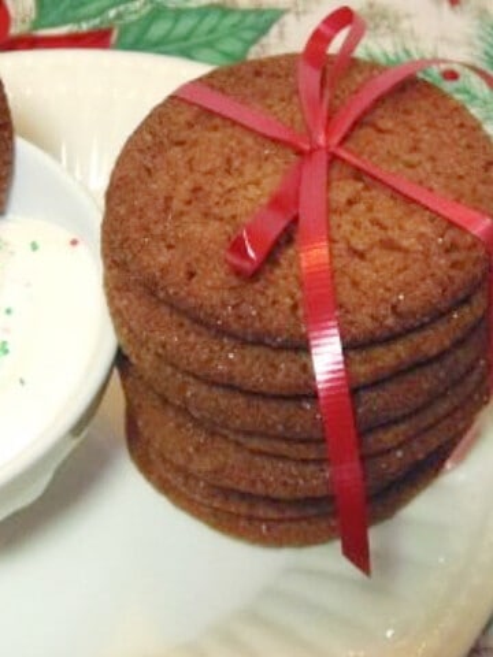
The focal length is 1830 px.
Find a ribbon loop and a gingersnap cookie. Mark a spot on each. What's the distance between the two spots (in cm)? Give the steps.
Ribbon loop: pixel (318, 63), depth ≈ 38.4 cm
Gingersnap cookie: pixel (306, 407), depth ≈ 34.9 cm
Difference across the image ≈ 7.1 cm
Depth difference = 38.4 - 34.9 = 3.5 cm
Distance = √(difference across the image² + depth difference²) = √(7.1² + 3.5²) = 7.9 cm
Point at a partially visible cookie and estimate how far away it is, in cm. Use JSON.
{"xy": [262, 357], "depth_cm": 34.4}
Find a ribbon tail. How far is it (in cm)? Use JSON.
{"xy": [332, 363], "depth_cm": 33.9}
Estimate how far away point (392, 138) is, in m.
0.374
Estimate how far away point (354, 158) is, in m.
0.366
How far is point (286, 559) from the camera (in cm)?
38.8
